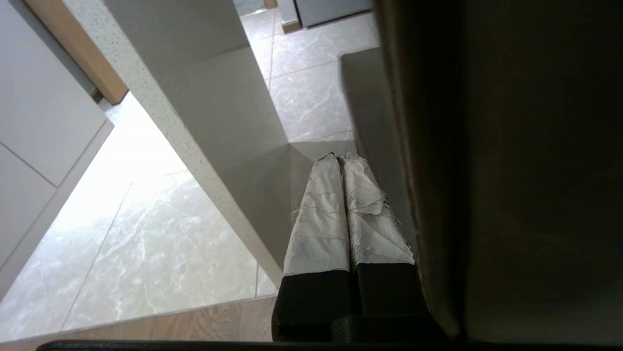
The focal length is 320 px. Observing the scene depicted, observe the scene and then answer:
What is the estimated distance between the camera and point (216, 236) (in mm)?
995

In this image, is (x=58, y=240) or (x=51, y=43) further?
(x=51, y=43)

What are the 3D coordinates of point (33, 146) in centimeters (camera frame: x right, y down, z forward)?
(-121.9, -13.7, 137.5)

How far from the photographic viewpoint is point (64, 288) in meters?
1.054

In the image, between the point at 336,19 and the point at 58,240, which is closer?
the point at 58,240

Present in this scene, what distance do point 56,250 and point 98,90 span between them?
109.0cm

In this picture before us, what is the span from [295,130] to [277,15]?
1.115m

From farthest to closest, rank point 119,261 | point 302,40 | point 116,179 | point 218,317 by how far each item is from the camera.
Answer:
point 302,40
point 116,179
point 119,261
point 218,317

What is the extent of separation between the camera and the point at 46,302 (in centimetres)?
104.0

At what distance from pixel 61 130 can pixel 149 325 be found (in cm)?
120.1

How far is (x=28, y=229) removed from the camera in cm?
125.0

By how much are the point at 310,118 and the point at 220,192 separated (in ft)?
2.388

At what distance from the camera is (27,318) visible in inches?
40.30

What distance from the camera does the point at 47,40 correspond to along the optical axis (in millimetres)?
1703

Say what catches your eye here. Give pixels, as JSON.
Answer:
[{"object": "backrest", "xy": [510, 170]}]

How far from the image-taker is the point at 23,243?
1.220m

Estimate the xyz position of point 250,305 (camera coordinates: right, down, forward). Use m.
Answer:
(-0.159, 0.331, 0.821)

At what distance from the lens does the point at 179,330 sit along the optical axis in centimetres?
83.6
